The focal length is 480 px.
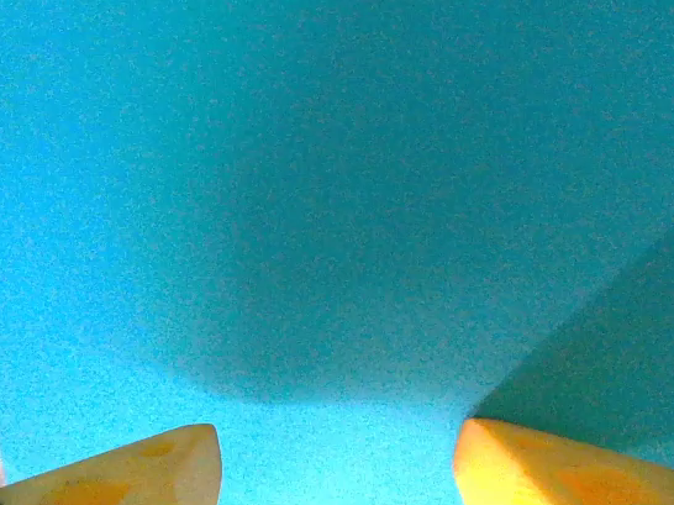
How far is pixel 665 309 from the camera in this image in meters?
0.07

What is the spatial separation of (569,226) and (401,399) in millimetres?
42

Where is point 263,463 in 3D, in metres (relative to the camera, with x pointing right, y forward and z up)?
(-0.016, 0.105, -0.046)

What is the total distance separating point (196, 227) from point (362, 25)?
1.82 inches

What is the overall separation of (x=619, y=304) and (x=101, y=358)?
105mm

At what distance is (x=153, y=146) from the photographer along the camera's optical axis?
3.51 inches

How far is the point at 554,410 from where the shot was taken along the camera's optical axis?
8.0 cm

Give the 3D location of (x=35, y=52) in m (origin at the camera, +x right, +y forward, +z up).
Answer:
(-0.056, 0.090, 0.037)

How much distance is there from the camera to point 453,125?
73 mm

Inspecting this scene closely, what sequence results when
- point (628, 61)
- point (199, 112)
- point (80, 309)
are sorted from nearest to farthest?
point (628, 61)
point (199, 112)
point (80, 309)

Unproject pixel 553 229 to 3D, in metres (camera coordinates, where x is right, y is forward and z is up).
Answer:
(0.033, 0.073, 0.004)

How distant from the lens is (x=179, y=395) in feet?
0.35

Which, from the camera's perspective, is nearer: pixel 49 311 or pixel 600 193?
pixel 600 193

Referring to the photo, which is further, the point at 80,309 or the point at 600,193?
the point at 80,309

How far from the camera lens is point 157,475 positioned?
0.225 feet

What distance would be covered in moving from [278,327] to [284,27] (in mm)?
53

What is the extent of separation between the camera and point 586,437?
79 millimetres

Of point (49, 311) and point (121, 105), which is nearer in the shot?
point (121, 105)

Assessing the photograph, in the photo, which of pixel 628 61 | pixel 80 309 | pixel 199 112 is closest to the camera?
pixel 628 61

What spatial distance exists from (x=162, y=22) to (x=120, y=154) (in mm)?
26

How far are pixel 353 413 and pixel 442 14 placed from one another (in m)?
0.07

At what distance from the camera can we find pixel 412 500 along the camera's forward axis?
0.313 feet

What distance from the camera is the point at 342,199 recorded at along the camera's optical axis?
0.08 m
